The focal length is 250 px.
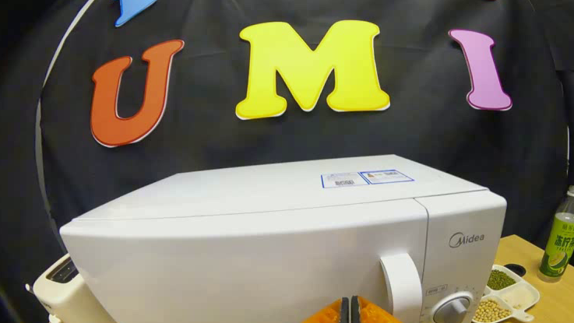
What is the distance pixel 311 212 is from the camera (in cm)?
14.5

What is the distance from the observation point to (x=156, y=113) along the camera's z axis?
51.0 cm

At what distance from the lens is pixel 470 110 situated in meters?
0.490

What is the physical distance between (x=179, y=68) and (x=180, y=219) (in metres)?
0.496

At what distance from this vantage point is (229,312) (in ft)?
0.468

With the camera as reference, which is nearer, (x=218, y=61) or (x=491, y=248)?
(x=491, y=248)

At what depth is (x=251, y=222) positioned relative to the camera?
14.1 cm

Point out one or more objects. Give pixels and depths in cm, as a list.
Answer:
- shut microwave (263, 261): 13.4 cm

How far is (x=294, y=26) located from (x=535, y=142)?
2.485 ft

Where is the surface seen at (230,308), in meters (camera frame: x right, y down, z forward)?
(-0.047, 0.110, 0.142)

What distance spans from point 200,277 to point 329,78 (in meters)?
0.494

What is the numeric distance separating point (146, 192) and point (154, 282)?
0.149 metres

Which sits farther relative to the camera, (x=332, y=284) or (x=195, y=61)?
(x=195, y=61)

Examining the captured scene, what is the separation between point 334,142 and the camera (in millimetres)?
516

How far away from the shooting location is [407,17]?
0.499m

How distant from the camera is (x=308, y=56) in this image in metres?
0.512

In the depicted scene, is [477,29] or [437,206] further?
[477,29]

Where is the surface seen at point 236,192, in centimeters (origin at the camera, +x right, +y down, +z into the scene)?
(-4.5, 2.9, 21.5)
